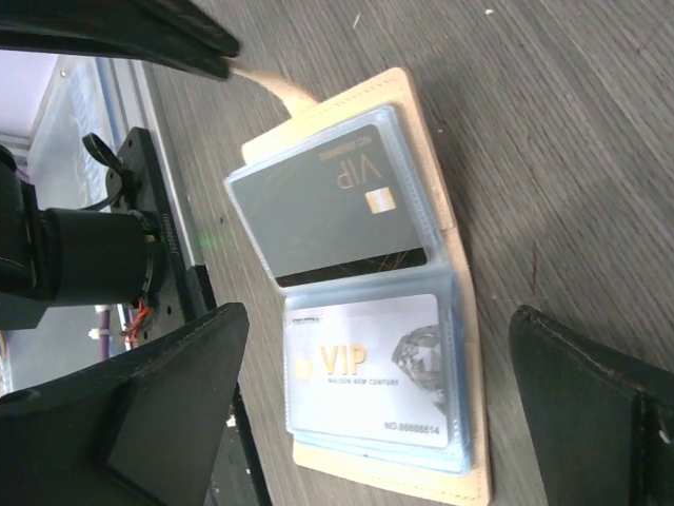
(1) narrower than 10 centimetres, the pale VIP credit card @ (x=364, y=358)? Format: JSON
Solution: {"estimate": true}
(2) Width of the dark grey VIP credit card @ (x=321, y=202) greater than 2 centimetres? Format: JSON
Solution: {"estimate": true}
